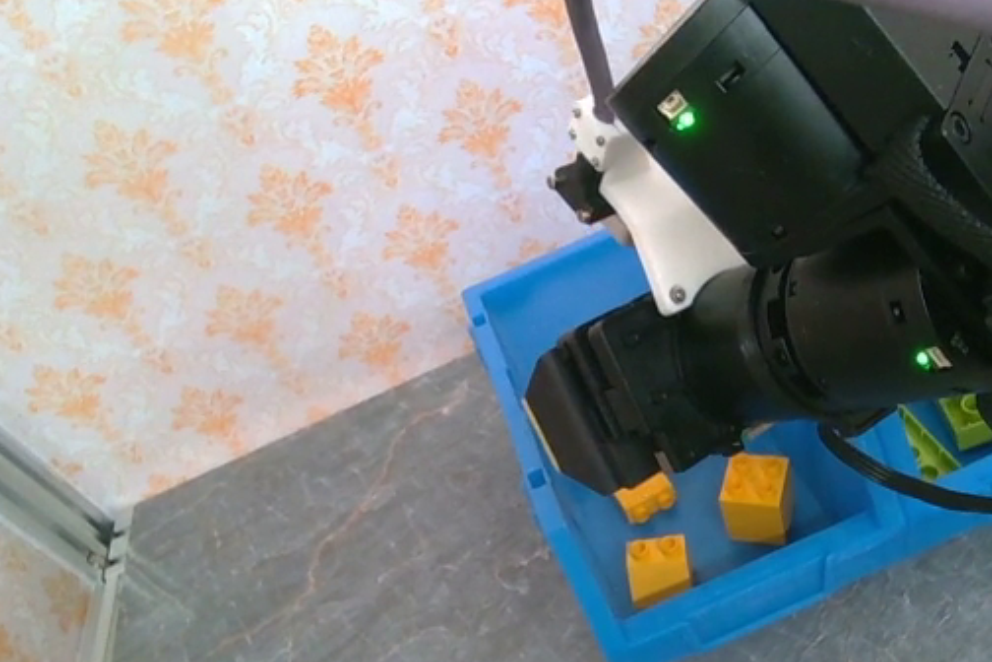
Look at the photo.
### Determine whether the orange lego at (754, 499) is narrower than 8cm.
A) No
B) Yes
B

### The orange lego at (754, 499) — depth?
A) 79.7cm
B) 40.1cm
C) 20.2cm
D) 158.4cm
B

